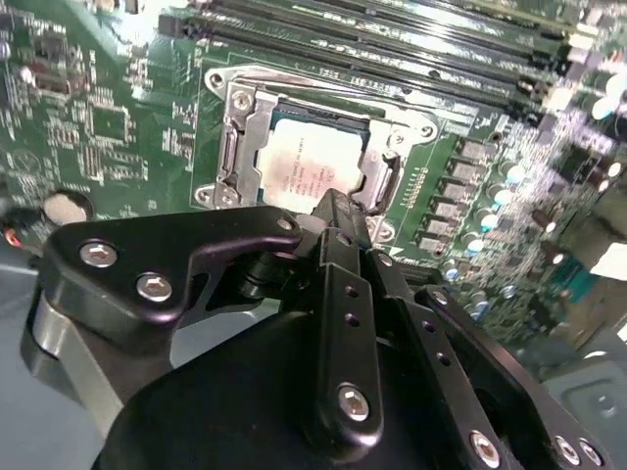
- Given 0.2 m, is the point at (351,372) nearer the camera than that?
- yes
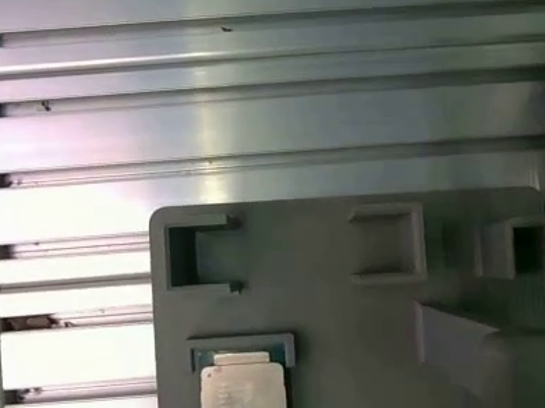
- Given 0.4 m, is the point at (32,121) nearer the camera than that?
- yes
